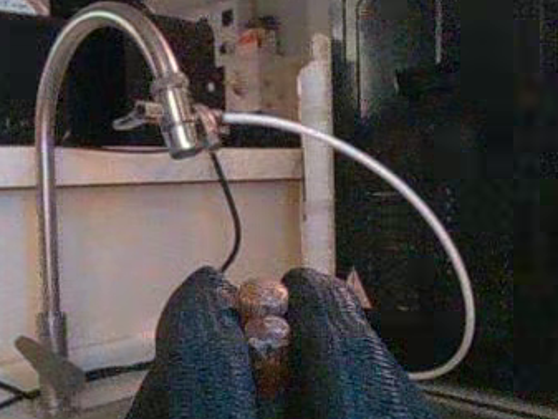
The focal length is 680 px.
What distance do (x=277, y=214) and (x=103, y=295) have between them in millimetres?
261

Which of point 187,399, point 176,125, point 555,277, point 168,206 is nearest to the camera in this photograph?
point 187,399

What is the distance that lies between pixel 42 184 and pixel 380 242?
0.344m

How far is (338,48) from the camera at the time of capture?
0.721 metres

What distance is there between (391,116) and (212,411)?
63.4cm

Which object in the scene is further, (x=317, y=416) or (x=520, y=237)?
(x=520, y=237)

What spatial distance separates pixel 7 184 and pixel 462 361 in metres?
0.447

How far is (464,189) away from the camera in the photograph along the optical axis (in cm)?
63.0

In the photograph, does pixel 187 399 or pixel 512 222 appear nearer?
pixel 187 399

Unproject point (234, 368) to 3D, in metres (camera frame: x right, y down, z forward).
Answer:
(-0.005, 0.017, 0.072)

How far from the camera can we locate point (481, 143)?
2.023 feet

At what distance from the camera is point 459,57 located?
625mm

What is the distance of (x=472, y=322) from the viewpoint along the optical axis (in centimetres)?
58.4

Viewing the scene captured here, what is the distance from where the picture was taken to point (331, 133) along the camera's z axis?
0.734m

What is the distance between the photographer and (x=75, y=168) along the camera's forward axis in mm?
611

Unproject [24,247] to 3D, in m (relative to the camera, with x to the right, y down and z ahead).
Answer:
(-0.233, 0.035, 0.592)

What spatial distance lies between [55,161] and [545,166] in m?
0.409

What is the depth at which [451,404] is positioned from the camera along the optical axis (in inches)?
24.02

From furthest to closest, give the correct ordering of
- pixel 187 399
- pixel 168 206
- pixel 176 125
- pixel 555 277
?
pixel 168 206, pixel 555 277, pixel 176 125, pixel 187 399

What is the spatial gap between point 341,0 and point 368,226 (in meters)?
0.233

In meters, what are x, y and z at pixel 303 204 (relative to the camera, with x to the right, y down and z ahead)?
(0.028, -0.004, 0.810)

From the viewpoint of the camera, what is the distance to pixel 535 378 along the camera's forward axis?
602mm
